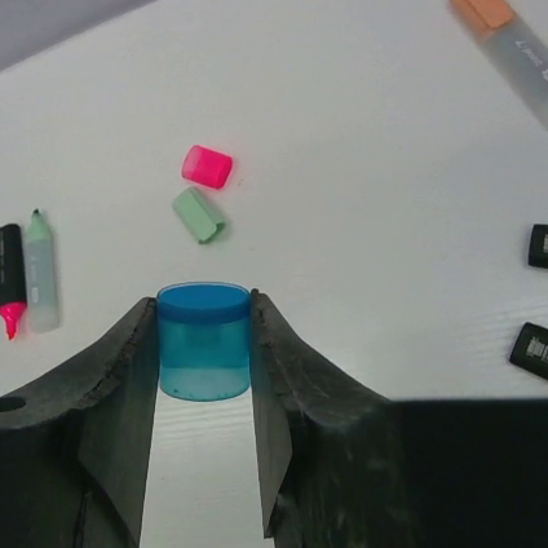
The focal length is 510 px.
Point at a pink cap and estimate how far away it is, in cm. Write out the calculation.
Position in the image: (208, 167)
Edge pixels: (185, 160), (228, 174)
Size in pixels = sqrt((228 - 185)**2 + (174 - 160)**2) = 45 px
True size ~ 3.3 cm
Distance = focal length * true size / size in pixels = 510 * 3.3 / 45 = 37.4 cm
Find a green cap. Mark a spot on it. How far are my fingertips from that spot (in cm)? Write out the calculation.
Where the fingertips would meet: at (205, 307), depth ~ 14.9 cm
Green cap: at (199, 215), depth ~ 35.4 cm
Forward = object depth - fingertip depth = 35.4 - 14.9 = 20.5 cm
Right of the fingertips ~ -1.1 cm
Down from the fingertips ~ -3.7 cm
Straight-line distance = sqrt(forward**2 + right**2 + down**2) = sqrt(20.5**2 + (-1.1)**2 + (-3.7)**2) = 20.9 cm
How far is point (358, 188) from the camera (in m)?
0.33
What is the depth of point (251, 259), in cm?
34.7
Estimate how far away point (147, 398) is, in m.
0.11
